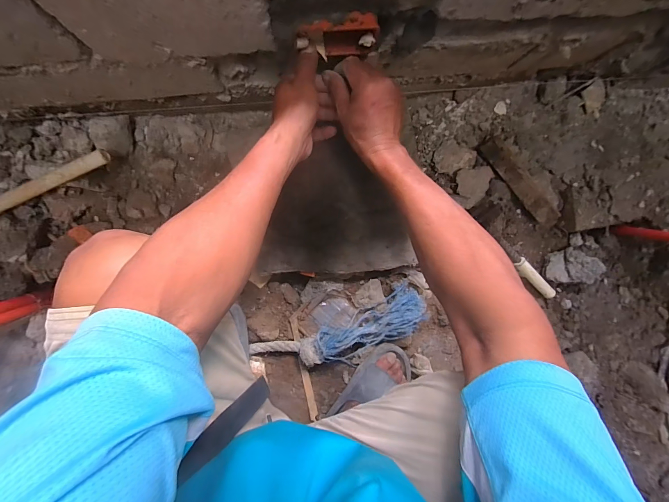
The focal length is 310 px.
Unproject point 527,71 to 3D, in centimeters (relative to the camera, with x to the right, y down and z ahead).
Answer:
(37.1, -34.5, 59.2)

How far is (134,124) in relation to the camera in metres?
0.598

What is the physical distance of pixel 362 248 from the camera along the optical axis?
67.3 centimetres

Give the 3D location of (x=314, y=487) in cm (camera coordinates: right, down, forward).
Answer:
(-1.6, 19.2, 25.1)

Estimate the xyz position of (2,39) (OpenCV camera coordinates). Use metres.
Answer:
(-0.371, -0.236, 0.344)

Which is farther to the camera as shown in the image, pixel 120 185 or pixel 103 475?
pixel 120 185

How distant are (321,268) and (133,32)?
1.559 feet

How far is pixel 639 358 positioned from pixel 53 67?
1.194 m

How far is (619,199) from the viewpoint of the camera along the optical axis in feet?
2.199

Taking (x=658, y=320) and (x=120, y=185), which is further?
(x=658, y=320)

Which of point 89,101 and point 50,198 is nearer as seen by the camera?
point 89,101

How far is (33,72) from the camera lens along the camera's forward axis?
40.5 centimetres

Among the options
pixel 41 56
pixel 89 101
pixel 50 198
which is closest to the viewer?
pixel 41 56

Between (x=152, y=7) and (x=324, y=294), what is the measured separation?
1.727ft

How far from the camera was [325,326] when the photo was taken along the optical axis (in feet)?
2.199

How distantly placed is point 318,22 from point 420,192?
0.233 m

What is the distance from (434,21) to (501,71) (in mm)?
247

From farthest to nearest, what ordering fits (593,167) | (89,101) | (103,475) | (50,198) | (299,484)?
1. (593,167)
2. (50,198)
3. (89,101)
4. (299,484)
5. (103,475)

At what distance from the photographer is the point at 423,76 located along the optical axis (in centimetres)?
56.4

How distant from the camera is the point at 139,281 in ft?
0.751

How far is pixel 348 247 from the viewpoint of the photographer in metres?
0.673

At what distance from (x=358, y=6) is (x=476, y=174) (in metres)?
0.457

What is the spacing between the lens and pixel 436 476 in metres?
0.315
